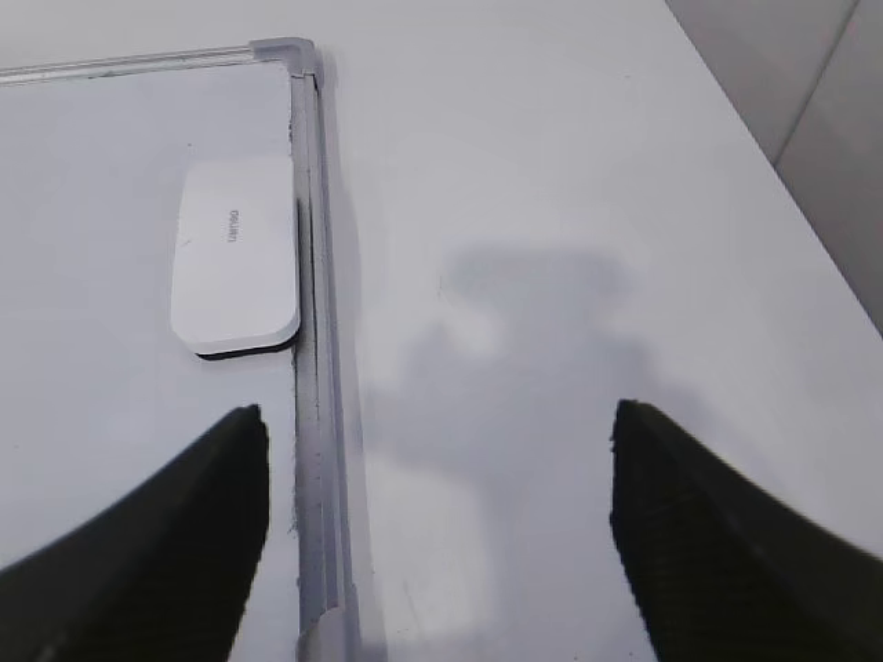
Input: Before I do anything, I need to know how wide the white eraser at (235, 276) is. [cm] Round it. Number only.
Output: 6
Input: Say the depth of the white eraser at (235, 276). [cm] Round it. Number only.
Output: 34
